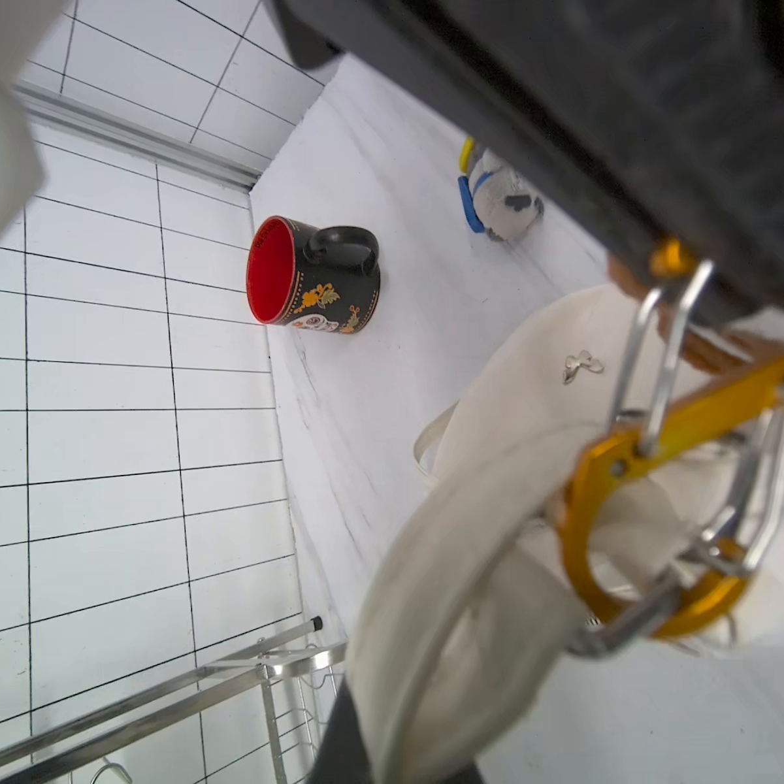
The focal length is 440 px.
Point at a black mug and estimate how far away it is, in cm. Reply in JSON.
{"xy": [313, 270], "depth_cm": 41.4}
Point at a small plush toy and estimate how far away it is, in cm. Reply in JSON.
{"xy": [492, 216], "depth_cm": 34.5}
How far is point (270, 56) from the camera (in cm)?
56.8
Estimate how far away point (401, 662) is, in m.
0.075
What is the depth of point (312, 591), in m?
0.546
